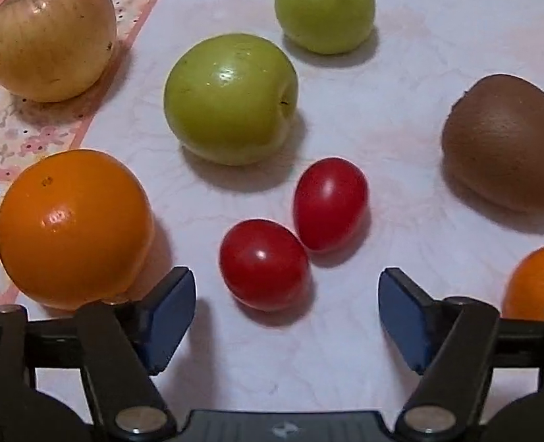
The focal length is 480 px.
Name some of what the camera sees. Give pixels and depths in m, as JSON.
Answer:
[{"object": "brown kiwi", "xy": [514, 151], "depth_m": 0.164}]

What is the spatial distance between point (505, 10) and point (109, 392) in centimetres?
29.6

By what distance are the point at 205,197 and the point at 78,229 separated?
0.212ft

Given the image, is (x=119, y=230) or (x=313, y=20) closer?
(x=119, y=230)

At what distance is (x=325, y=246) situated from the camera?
0.568 feet

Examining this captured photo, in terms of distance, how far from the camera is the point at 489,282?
172mm

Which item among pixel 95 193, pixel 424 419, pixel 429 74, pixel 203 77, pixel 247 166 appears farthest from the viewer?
pixel 429 74

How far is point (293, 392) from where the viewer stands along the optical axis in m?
0.158

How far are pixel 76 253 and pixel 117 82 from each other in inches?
5.02

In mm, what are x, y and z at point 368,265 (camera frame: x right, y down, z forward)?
(36, 17, 180)

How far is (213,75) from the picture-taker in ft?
0.576

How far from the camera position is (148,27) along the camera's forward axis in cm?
26.6

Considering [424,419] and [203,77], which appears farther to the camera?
[203,77]

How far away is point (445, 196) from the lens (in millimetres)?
194

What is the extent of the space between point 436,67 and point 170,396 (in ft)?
0.645

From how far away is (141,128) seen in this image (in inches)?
8.82

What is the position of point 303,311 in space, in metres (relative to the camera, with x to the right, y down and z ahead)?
(0.011, 0.032, 0.173)

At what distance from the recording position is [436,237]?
0.604ft
